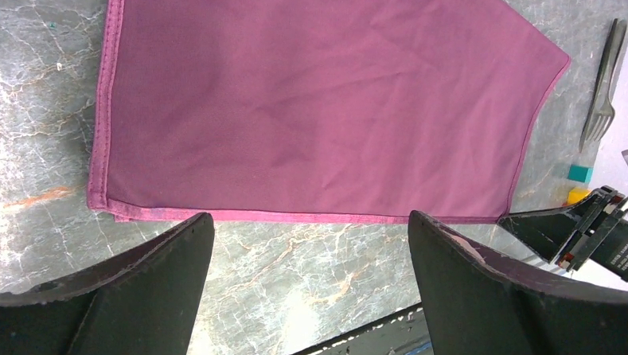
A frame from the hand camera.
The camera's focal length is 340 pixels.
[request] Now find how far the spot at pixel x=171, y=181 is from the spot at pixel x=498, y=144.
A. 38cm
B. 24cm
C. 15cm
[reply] A
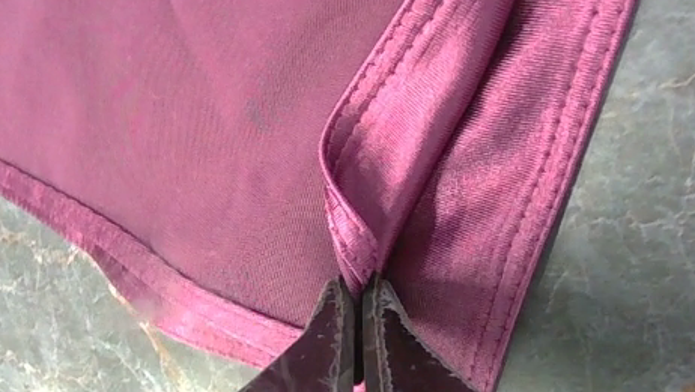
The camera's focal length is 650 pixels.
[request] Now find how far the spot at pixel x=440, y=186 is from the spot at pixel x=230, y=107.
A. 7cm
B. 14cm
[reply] A
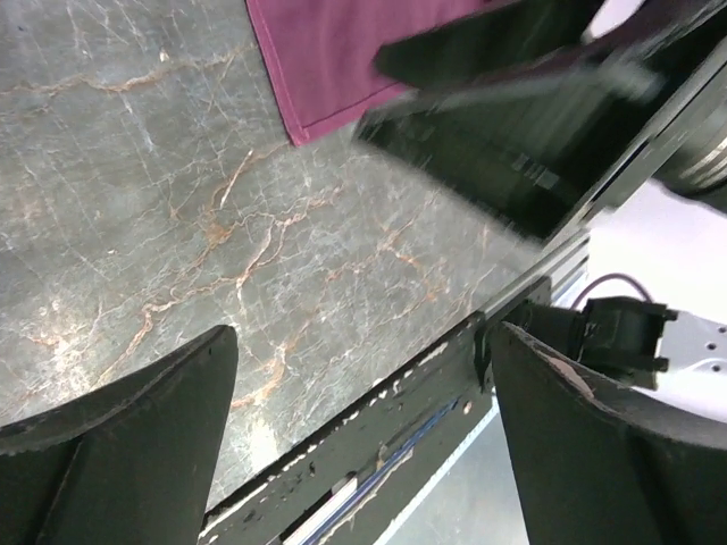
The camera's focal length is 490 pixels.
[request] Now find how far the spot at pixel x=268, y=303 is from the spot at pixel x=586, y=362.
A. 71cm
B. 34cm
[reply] B
